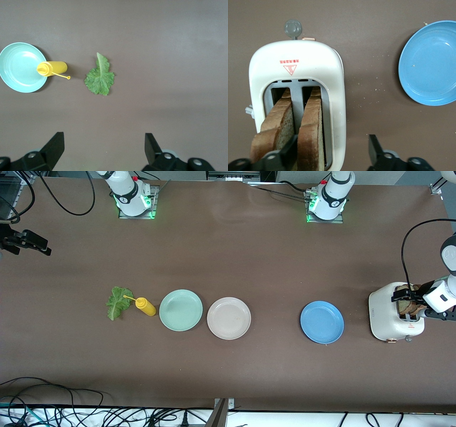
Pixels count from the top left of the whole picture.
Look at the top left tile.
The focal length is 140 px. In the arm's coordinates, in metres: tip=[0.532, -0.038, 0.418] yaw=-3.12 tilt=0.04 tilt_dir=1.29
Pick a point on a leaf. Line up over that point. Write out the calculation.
Leaf: pixel (100, 75)
Spot straight below the gripper: (112, 84)
Gap right in the image ≈ -0.047 m
Gap up in the image ≈ 0.041 m
Image right, in the arm's axes = (cos(yaw), sin(yaw)) = (cos(-3.12), sin(-3.12)) = (-1.000, -0.022)
Image up, in the arm's axes = (-sin(yaw), cos(yaw)) = (0.022, -1.000)
Move = gap right · image right + gap up · image up = -0.047 · (-1.000, -0.022) + 0.041 · (0.022, -1.000) = (0.048, -0.040) m
Goal = tip + move = (0.532, -0.038) + (0.048, -0.040) = (0.580, -0.078) m
Distance to move = √(0.048² + (-0.040)²) = 0.062 m
Lined up before the move (within 0.02 m)? 0.062 ≥ 0.02, so no
